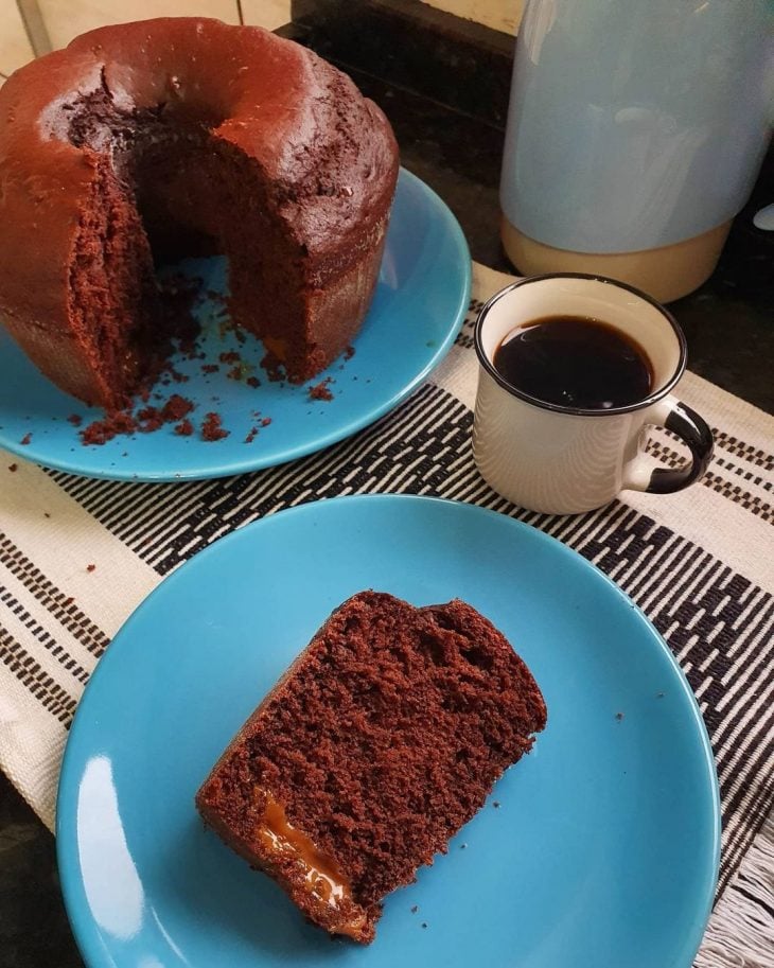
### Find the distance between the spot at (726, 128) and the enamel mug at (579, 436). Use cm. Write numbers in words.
fourteen centimetres

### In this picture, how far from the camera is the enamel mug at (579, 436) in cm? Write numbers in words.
forty-seven centimetres

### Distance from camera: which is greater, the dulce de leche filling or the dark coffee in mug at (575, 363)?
the dark coffee in mug

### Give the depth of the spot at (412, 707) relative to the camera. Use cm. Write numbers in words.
forty-four centimetres

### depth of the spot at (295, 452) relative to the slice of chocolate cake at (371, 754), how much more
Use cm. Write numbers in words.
nine centimetres

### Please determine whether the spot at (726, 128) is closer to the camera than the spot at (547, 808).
no

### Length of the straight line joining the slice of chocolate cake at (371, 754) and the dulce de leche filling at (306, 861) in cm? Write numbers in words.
four centimetres

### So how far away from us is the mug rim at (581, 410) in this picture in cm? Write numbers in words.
forty-five centimetres

